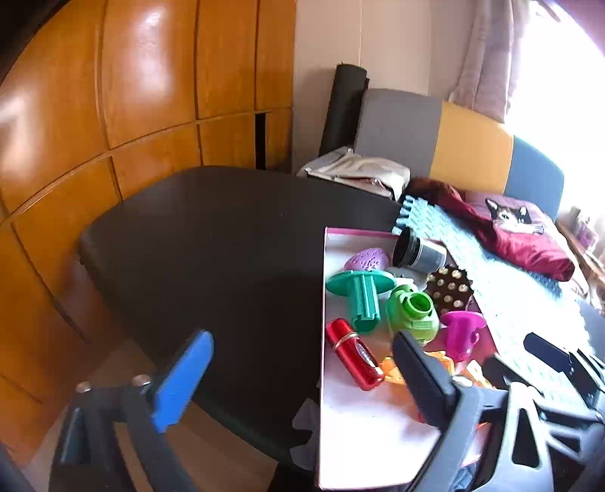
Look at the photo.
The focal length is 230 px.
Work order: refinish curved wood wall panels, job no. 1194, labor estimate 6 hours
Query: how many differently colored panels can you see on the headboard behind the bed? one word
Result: Three
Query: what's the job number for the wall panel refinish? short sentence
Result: The job number is 1194.
Query: Is the dark tabletop seen at (212, 242) located more distant from the camera compared to pixel (259, 184)? Write 1 for yes and 0 for no.
Result: 0
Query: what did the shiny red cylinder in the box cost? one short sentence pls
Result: The photo can't tell me what the red cylinder cost.
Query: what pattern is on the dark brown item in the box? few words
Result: light polka dots
